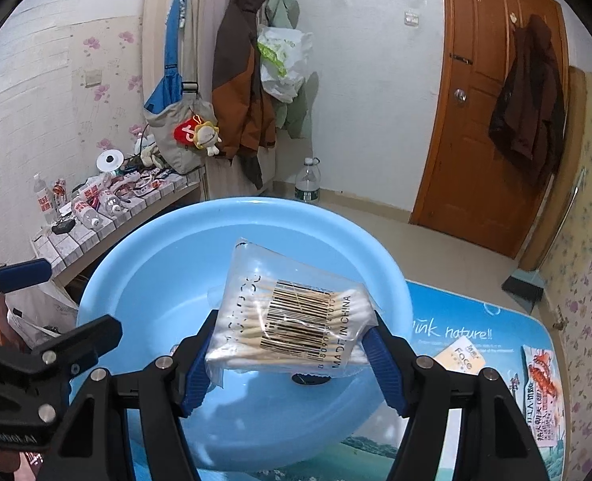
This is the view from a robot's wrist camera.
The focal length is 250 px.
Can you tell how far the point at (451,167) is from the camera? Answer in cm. 118.9 cm
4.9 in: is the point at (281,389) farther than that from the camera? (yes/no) yes
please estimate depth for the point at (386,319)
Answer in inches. 6.0 in
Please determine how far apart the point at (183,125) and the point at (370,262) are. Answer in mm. 886 mm
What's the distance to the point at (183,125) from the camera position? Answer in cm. 78.2 cm
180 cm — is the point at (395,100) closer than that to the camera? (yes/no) yes
